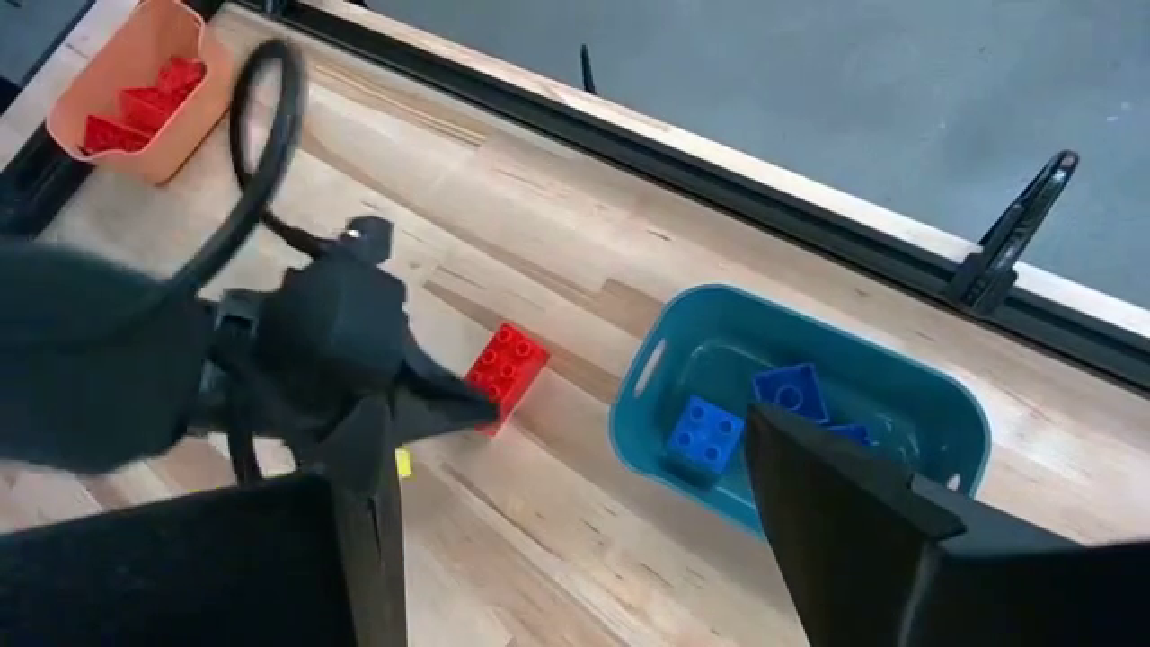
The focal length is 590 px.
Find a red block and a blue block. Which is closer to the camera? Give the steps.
Red block: at (513, 358), depth ≈ 35.8 cm
Blue block: at (708, 430), depth ≈ 31.0 cm
Depths: 31.0 < 35.8
Closer to the camera: blue block
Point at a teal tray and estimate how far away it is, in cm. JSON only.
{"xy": [725, 335], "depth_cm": 33.5}
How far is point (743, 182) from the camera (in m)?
0.360
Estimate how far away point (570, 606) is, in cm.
32.4
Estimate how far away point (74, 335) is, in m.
0.155
